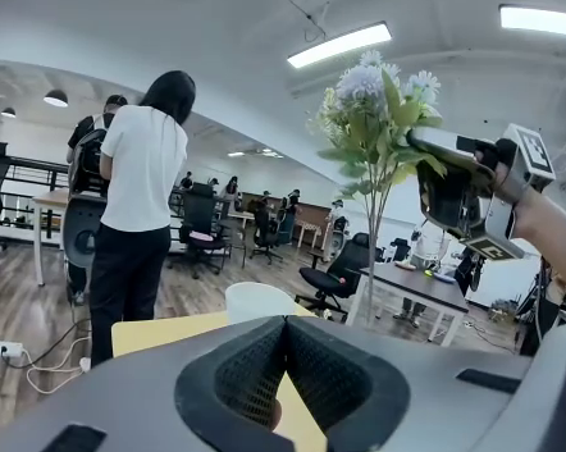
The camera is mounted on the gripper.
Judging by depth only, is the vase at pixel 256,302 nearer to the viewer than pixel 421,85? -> no
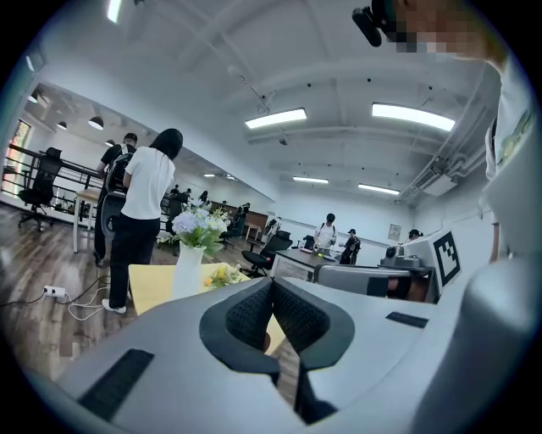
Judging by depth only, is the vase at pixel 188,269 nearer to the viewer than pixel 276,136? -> yes
